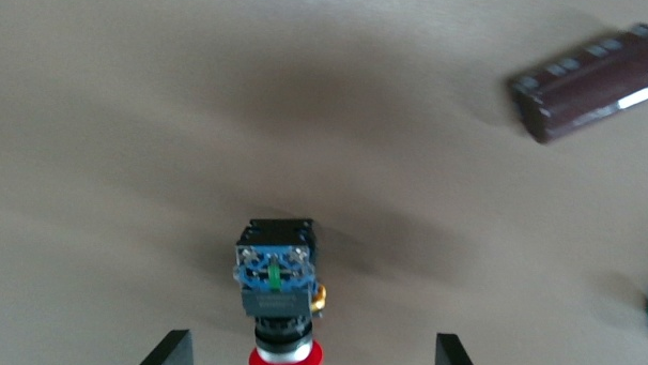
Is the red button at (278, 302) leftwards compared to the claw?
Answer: Yes
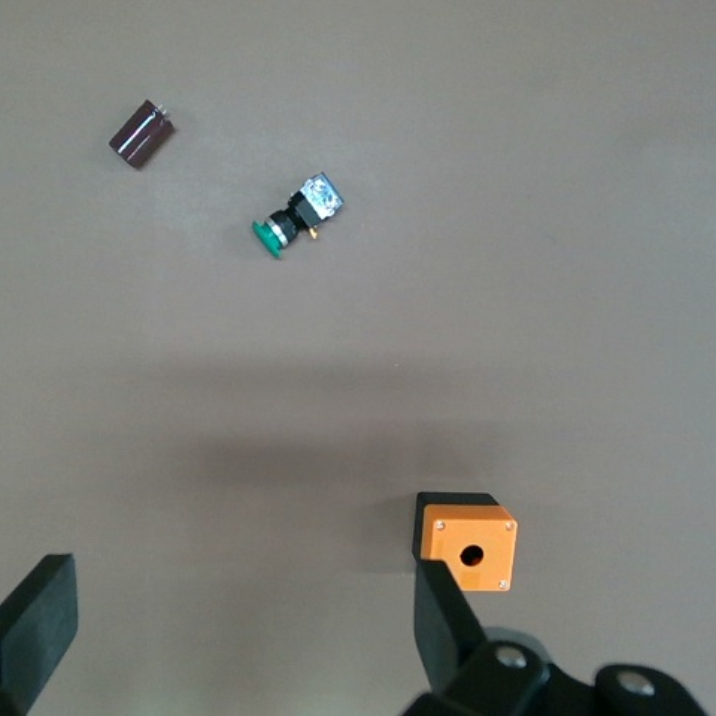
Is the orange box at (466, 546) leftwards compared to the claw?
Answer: No
